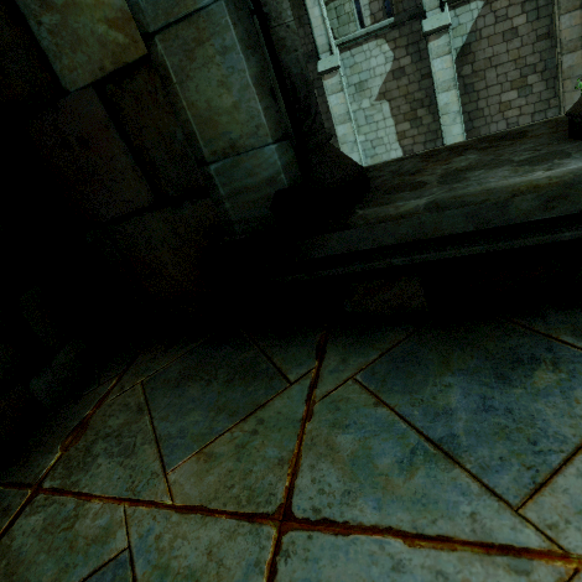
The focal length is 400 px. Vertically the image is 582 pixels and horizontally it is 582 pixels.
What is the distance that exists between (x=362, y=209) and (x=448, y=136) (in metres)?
15.5

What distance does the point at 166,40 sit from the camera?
1.03m

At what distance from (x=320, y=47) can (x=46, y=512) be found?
16.2m

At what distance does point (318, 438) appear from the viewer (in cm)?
110

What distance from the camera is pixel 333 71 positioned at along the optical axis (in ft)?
46.7

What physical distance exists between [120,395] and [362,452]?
0.98 meters

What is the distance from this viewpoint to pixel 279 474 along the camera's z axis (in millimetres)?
1047

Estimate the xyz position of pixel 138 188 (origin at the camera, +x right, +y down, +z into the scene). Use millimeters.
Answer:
(-547, -366, 1349)

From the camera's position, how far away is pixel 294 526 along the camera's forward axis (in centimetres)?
93

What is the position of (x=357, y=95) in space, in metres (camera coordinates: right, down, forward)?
(2.52, -7.58, 15.00)

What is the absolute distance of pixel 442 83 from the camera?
13702mm

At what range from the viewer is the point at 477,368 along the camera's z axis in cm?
113

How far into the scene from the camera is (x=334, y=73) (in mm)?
14278

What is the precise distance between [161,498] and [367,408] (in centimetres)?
61

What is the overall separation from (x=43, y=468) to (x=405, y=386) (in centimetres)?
121

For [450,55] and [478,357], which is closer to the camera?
[478,357]

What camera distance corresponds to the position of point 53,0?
104cm

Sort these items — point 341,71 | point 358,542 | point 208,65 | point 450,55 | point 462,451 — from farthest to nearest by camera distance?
point 341,71
point 450,55
point 208,65
point 462,451
point 358,542

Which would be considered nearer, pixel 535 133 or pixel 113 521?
pixel 113 521

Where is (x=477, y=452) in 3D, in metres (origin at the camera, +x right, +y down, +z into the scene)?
(0.41, 0.35, 0.94)

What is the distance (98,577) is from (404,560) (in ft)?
2.33

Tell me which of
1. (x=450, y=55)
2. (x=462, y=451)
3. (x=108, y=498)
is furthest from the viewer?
(x=450, y=55)

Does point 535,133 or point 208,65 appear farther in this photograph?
point 535,133
